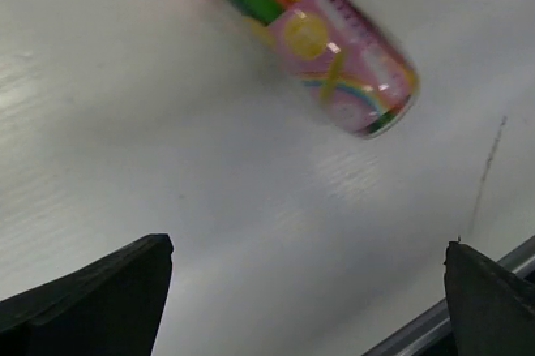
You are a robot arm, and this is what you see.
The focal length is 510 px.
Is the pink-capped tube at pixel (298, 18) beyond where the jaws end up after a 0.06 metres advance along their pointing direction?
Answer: Yes
